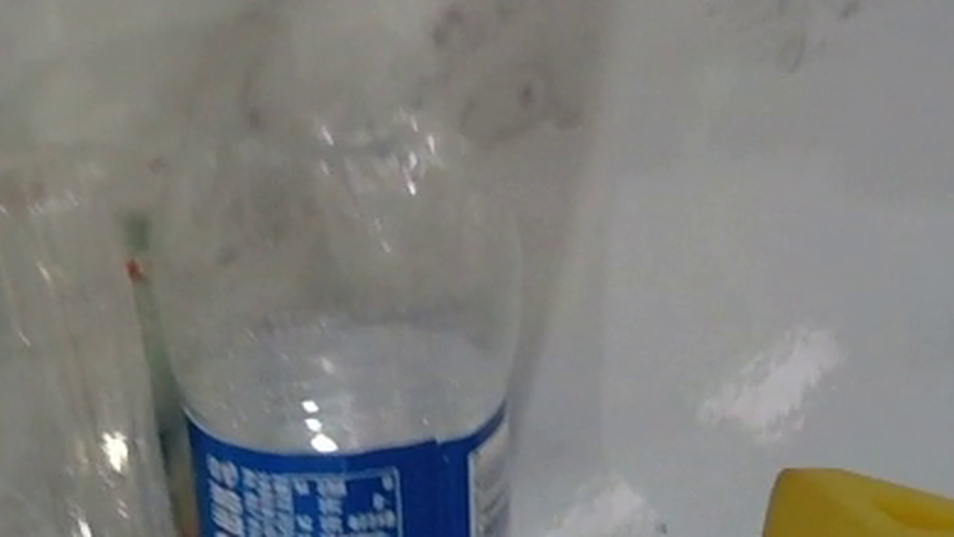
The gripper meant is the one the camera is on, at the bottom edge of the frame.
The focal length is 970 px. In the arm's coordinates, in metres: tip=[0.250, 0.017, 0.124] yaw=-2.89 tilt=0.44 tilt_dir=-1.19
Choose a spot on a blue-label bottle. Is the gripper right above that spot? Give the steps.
Blue-label bottle: at (349, 530)
Spot straight below the gripper: (402, 370)
Offset right in the image ≈ -0.007 m
Offset up in the image ≈ -0.024 m
Image right, in the arm's axes = (cos(yaw), sin(yaw)) = (cos(-2.89), sin(-2.89)) = (-0.969, -0.249)
Image up, in the arm's axes = (-sin(yaw), cos(yaw)) = (0.249, -0.969)
Move = offset right · image right + offset up · image up = -0.007 · (-0.969, -0.249) + (-0.024) · (0.249, -0.969) = (0.001, 0.025) m
New position = tip + move = (0.250, 0.017) + (0.001, 0.025) = (0.251, 0.042) m
Length of the move = √(0.001² + 0.025²) = 0.025 m
Lined up (within 0.02 m)? 0.025 ≥ 0.02, so no
